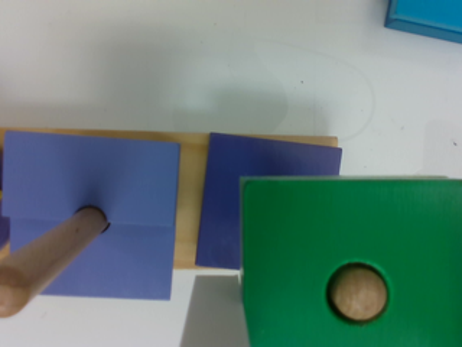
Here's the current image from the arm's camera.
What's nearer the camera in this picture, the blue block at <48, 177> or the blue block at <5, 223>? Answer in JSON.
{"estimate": "blue block at <48, 177>"}
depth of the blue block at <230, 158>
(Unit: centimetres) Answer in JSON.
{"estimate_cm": 26.4}
